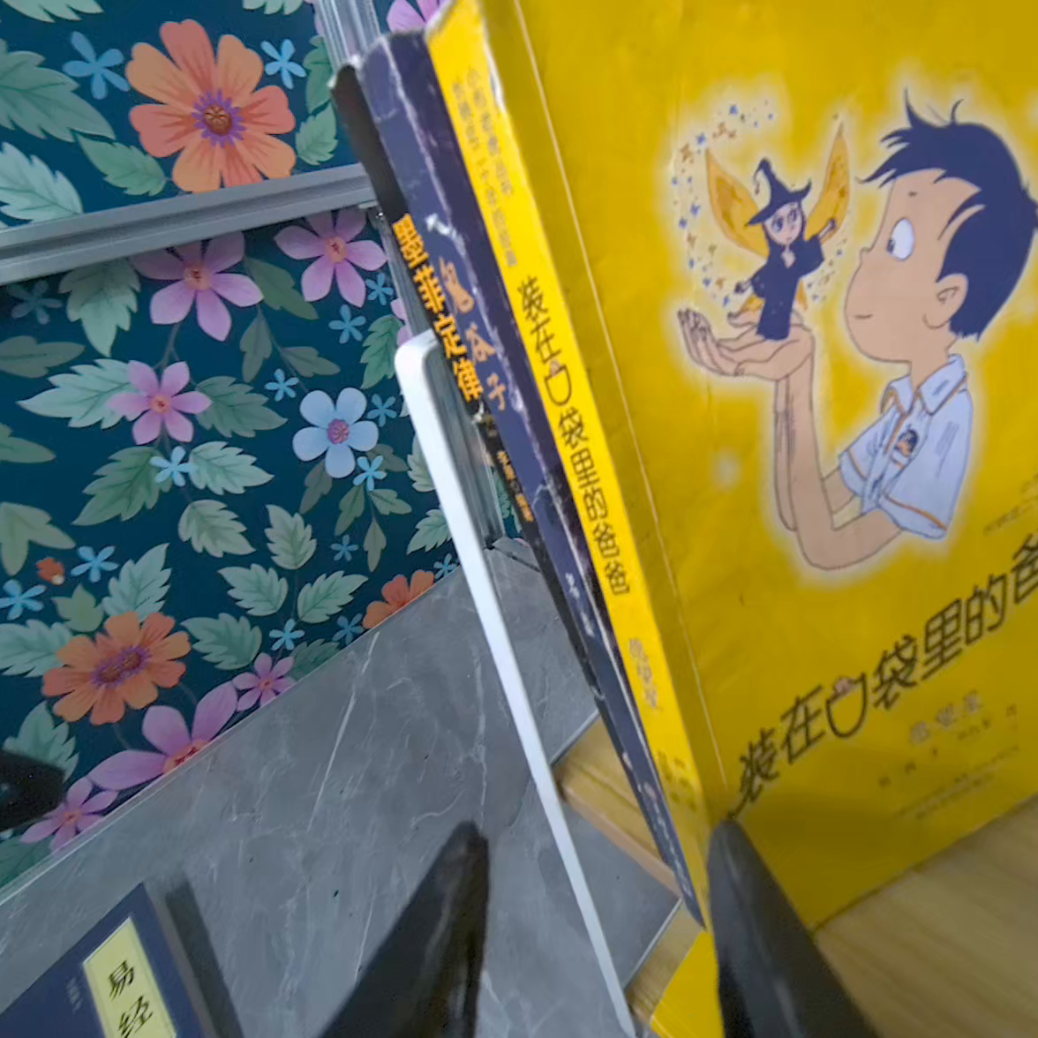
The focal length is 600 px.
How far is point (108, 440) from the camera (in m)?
0.489
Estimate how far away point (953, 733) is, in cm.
16.6
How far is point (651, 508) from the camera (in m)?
0.118
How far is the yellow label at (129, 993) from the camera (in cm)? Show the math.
Real size ≈ 3.8 cm
Opposite edges: (96, 1006), (157, 983)
Size in the image = √((157 − 96)² + (1006 − 983)²) = 65 px
Depth = focal length × real size ÷ size in the image = 600 × 3.8 ÷ 65 = 35.1 cm
